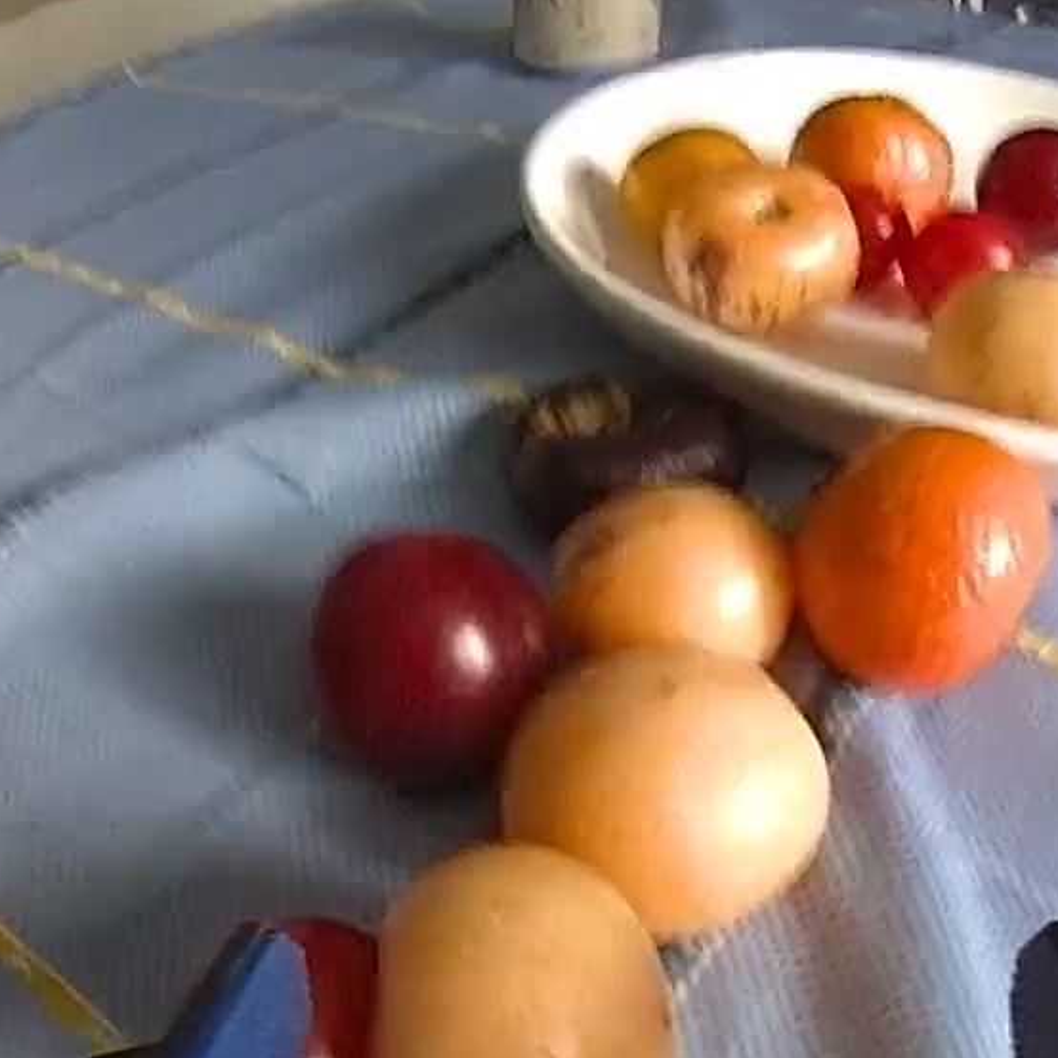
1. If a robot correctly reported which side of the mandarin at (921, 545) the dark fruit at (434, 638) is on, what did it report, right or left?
Left
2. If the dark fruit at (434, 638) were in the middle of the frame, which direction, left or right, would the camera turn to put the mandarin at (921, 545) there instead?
Right
